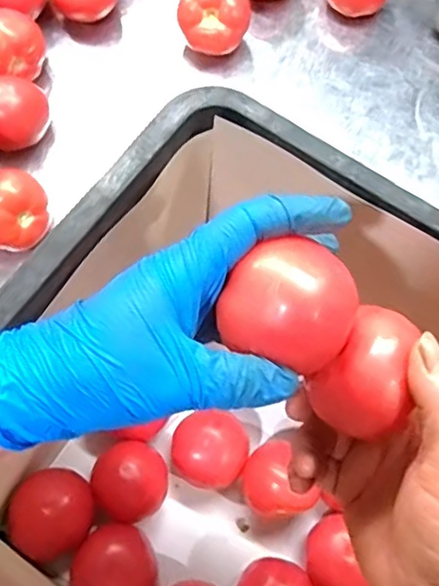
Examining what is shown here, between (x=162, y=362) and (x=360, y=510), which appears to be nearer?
(x=162, y=362)

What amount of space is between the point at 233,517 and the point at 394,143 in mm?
417

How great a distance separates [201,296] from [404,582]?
158mm

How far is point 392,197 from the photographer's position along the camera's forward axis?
1.174ft

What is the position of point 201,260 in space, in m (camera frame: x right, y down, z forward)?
(-0.008, -0.015, 0.267)

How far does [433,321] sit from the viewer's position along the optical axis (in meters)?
0.59

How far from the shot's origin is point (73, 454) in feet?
1.75

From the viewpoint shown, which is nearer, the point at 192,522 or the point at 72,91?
the point at 192,522

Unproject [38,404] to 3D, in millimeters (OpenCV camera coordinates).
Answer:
(-75, 46, 255)

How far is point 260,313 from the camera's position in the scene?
0.881 ft

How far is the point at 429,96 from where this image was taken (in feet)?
2.21

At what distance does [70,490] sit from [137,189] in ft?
0.85

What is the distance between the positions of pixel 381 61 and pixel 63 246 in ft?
1.66

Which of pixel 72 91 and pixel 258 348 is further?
pixel 72 91

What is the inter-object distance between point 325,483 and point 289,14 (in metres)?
0.56

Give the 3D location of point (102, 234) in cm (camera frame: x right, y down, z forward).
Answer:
(-6.9, -3.5, 35.7)

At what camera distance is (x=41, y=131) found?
627 millimetres

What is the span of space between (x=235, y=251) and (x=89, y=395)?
0.287 feet

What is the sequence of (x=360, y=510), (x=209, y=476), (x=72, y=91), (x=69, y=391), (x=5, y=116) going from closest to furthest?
(x=69, y=391) < (x=360, y=510) < (x=209, y=476) < (x=5, y=116) < (x=72, y=91)

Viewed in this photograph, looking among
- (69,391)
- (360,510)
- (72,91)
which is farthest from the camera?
(72,91)

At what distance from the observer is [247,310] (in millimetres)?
270

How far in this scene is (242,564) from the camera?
516 millimetres

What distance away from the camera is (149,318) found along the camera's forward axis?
0.26m
